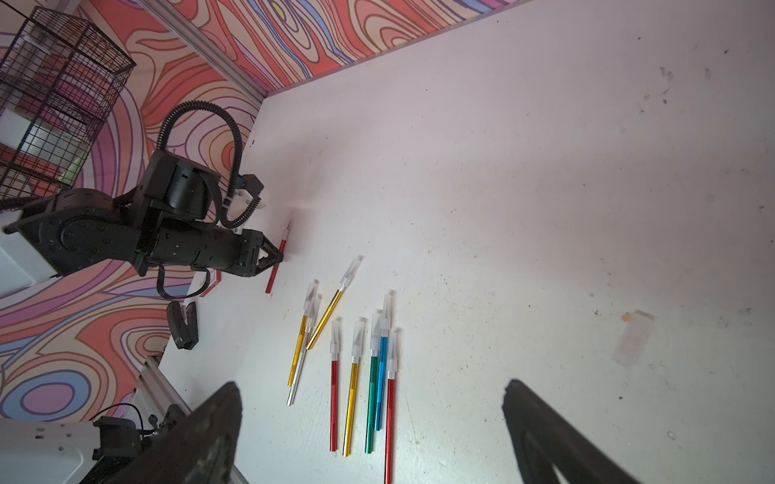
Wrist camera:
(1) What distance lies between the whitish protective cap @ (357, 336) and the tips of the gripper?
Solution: Looks like 27.2 cm.
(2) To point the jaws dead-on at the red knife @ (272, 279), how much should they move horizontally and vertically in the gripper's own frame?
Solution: It's 19.2 cm left and 19.4 cm down.
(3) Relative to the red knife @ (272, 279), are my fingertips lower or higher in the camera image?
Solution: In the camera image, the fingertips appear lower than the red knife @ (272, 279).
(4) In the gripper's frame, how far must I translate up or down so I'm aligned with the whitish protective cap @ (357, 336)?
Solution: You'd move 17.6 cm down.
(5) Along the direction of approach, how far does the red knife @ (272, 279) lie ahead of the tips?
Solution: Looks like 35.5 cm.
